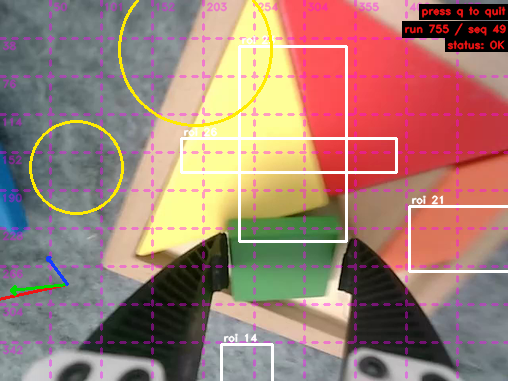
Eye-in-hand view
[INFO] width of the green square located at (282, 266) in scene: 1.5 inches
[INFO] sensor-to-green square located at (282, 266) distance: 5.1 inches
